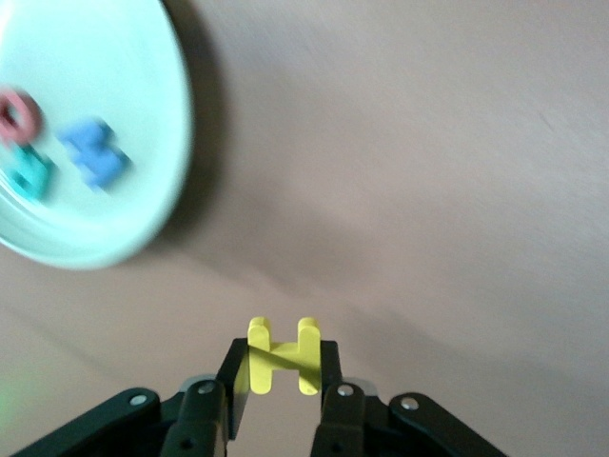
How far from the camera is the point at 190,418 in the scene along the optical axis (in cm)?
9.7

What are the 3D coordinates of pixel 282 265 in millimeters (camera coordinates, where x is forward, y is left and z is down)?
(225, 15, 20)

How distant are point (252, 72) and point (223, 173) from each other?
0.190 ft

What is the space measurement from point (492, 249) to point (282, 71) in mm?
143

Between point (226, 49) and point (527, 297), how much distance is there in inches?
8.14

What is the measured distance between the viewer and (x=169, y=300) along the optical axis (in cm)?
25.4

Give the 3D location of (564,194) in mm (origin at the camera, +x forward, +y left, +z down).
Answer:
(176, -124, -18)

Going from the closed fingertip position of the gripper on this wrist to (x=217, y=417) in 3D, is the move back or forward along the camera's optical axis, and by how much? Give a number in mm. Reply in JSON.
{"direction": "back", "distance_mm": 64}

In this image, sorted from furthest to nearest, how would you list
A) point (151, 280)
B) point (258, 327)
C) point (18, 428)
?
point (18, 428), point (151, 280), point (258, 327)

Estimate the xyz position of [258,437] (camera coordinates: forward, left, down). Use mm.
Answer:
(274, 37, 153)

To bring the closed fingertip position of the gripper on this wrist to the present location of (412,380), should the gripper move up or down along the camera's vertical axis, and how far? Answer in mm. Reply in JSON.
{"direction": "down", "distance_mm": 29}

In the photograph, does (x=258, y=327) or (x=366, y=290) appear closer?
(x=258, y=327)

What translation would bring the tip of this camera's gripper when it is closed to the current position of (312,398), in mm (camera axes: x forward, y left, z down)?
(86, -14, 51)

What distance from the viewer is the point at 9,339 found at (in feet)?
1.013

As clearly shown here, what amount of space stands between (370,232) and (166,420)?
13.6 cm

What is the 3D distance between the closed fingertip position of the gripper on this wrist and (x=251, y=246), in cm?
8.5

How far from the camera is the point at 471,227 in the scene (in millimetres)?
191

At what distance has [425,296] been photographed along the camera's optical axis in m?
0.209

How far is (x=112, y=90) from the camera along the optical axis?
0.212 metres

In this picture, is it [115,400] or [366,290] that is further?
[366,290]

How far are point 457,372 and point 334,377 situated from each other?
0.410 ft

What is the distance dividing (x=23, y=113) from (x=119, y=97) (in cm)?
6.6

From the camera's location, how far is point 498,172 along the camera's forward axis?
0.180 m

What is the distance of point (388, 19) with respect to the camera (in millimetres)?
171

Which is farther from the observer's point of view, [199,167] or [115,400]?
[199,167]

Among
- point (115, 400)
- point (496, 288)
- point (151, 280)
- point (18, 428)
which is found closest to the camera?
point (115, 400)

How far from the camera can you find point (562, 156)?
171mm
